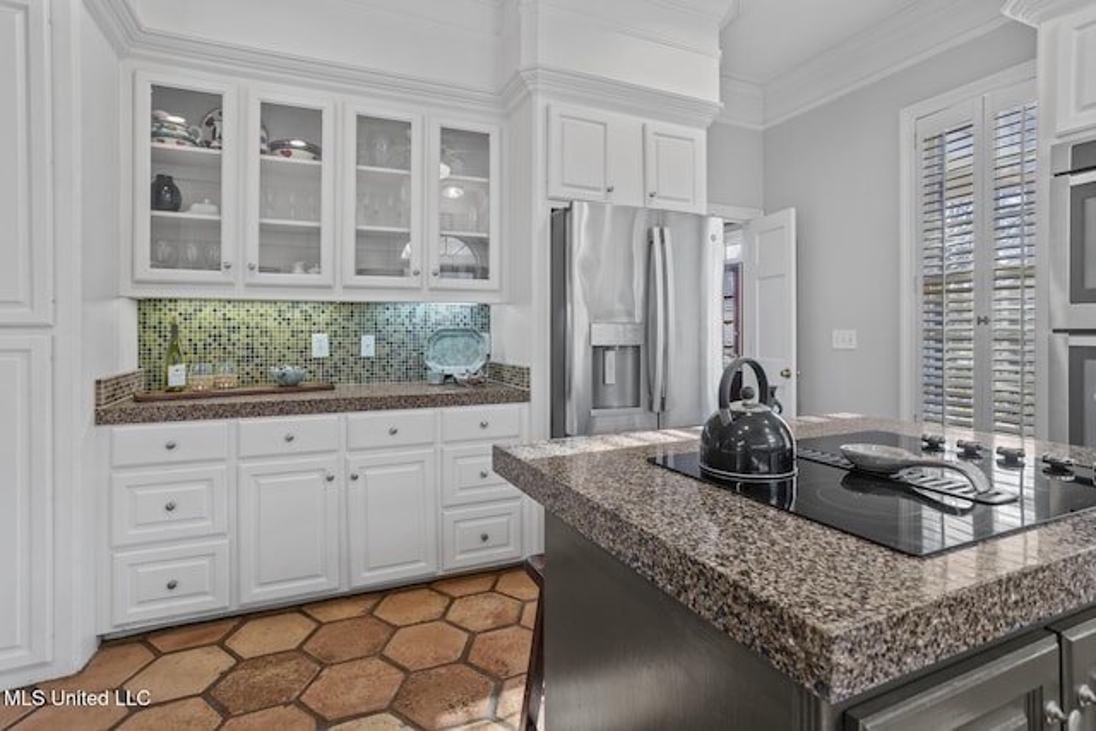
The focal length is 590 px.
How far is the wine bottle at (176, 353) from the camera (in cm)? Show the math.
Edge pixels: (174, 314), (174, 391)
Actual size ≈ 35.6 cm
Size in the image = 391 - 314 = 77 px
Depth = focal length · actual size / size in the image = 590 · 35.6 / 77 = 272.8 cm
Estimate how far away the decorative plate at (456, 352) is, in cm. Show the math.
Edge pixels: (424, 352), (488, 352)
Actual size ≈ 35.4 cm
Size in the image = 488 - 424 = 64 px
Depth = focal length · actual size / size in the image = 590 · 35.4 / 64 = 326.3 cm
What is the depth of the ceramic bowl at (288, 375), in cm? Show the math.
Edge pixels: (270, 375), (307, 375)
Actual size ≈ 17.8 cm
Size in the image = 307 - 270 = 37 px
Depth = focal length · actual size / size in the image = 590 · 17.8 / 37 = 283.8 cm
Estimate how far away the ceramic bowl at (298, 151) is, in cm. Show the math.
Edge pixels: (269, 146), (321, 152)
Actual size ≈ 24.7 cm
Size in the image = √((321 - 269)² + (152 - 146)²) = 52 px
Depth = focal length · actual size / size in the image = 590 · 24.7 / 52 = 280.2 cm
